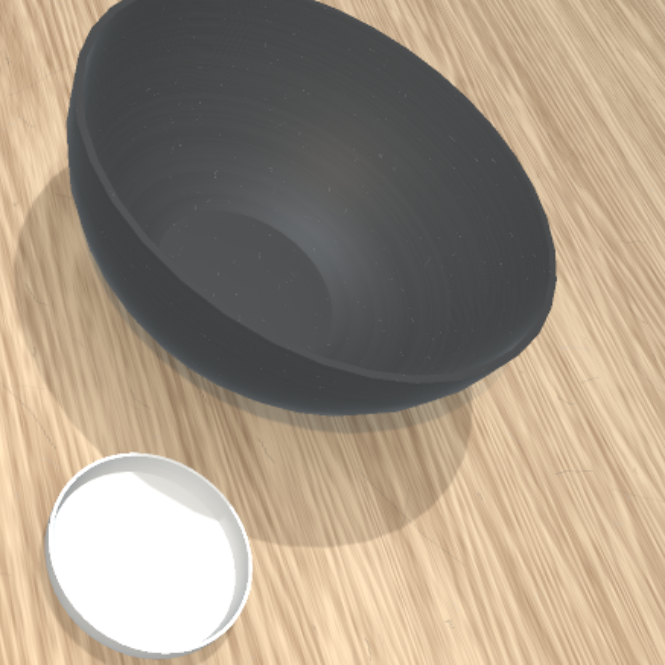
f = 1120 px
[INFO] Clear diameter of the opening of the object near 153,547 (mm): 68 millimeters
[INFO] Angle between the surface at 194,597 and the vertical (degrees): 90 deg
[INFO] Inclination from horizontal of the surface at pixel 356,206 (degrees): 47 deg
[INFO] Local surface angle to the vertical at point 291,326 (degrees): 90 deg
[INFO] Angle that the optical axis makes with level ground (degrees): 43 deg
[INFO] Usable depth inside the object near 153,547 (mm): 8 millimeters
